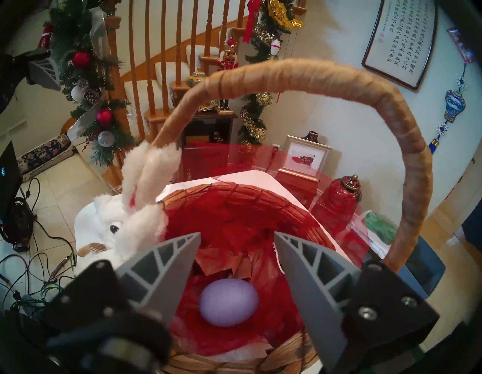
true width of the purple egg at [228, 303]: 5.1 cm
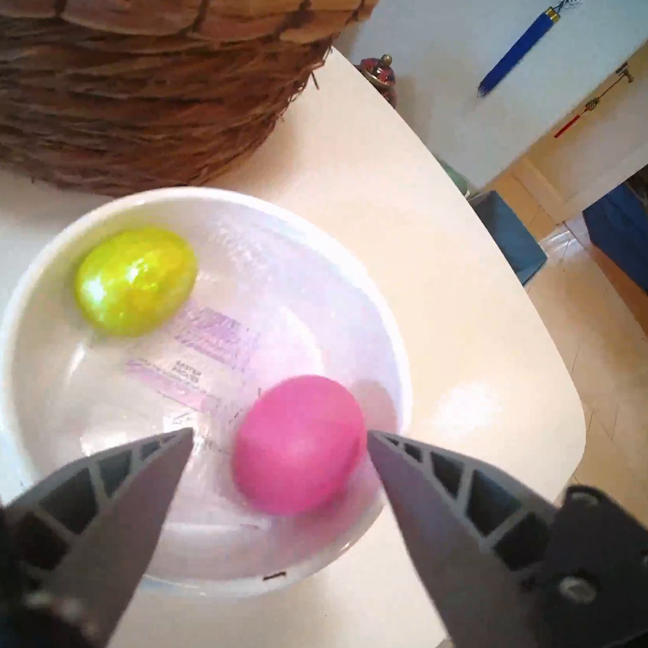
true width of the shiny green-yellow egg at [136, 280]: 4.4 cm
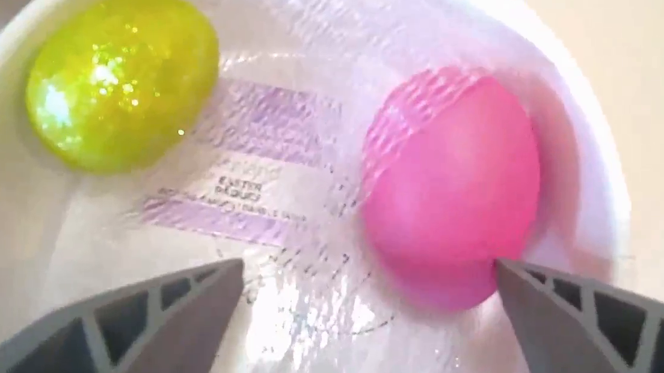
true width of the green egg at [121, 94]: 4.3 cm
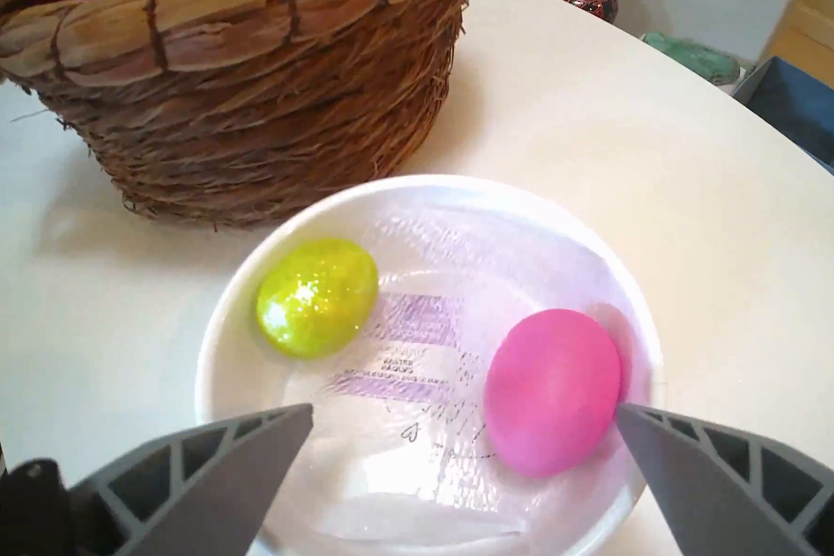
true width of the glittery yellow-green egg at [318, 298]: 4.3 cm
